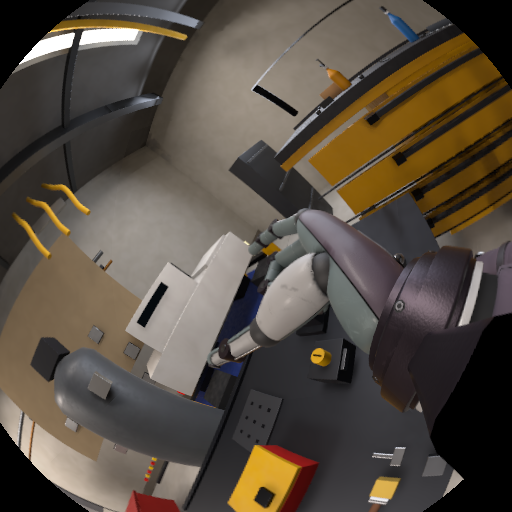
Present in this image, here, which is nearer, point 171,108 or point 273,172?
point 273,172

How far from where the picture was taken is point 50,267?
4.279 feet

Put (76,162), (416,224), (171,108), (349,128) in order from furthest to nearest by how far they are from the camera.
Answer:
(171,108) > (76,162) > (349,128) > (416,224)

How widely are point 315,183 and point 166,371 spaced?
13.526 ft

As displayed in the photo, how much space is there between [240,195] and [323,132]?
3972 millimetres

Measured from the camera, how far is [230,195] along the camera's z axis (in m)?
4.601

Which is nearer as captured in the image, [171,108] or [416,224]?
[416,224]

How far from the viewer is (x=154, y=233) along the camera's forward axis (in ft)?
11.213

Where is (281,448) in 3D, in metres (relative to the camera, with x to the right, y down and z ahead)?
(0.081, 0.611, 0.349)

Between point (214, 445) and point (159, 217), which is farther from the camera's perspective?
point (159, 217)

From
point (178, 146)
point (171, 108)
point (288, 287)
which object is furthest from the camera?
point (178, 146)

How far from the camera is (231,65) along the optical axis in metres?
2.112

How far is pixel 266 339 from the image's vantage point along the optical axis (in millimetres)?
100

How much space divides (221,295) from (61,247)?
2.384 metres

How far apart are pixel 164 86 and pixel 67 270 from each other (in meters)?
4.205

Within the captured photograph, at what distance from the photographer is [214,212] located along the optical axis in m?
4.580

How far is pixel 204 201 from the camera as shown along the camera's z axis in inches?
177.91

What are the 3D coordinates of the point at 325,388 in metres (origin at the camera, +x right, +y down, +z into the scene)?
(0.214, 0.408, 0.436)

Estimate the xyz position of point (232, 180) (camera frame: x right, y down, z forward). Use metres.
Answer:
(-0.577, -1.854, 4.235)

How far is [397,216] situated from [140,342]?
2672 millimetres

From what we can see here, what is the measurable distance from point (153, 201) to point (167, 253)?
4.354ft

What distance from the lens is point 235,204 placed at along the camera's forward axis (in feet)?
15.683

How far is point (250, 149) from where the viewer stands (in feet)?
6.650
